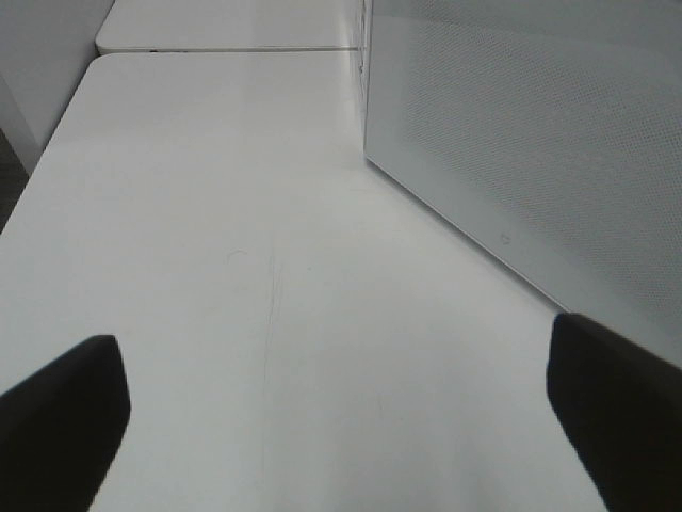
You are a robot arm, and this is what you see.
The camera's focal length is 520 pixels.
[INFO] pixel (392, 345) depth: 40.8 centimeters
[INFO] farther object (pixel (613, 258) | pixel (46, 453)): pixel (613, 258)
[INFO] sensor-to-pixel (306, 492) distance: 33.4 centimeters
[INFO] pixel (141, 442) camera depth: 35.5 centimeters
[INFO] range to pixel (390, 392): 38.0 centimeters
